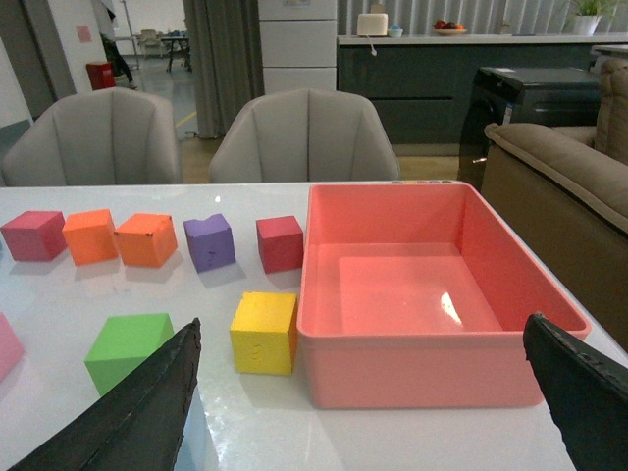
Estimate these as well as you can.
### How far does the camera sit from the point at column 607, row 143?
about 1489 millimeters

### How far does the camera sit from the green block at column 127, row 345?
about 368 millimeters

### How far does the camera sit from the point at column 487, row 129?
about 1770 millimeters

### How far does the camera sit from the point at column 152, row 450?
about 76 millimeters

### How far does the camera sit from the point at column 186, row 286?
about 560 millimeters

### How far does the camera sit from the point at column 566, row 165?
about 1249 millimeters

